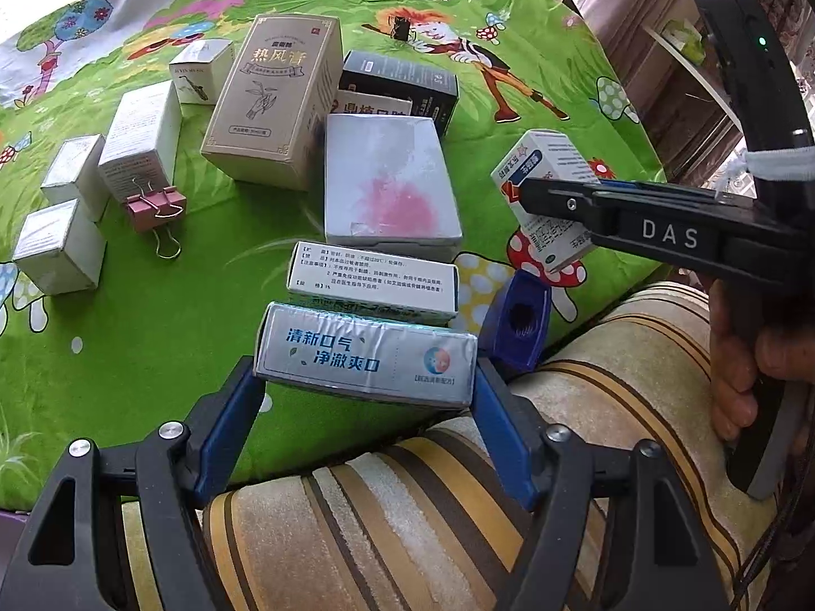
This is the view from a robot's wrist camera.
Query: In standard pixel coordinates, does the pink stain have a smaller x-coordinate than the pink binder clip?
Result: No
Query: Would the NumPy slice img[:, :img.shape[1] // 2] include the pink binder clip?
Result: Yes
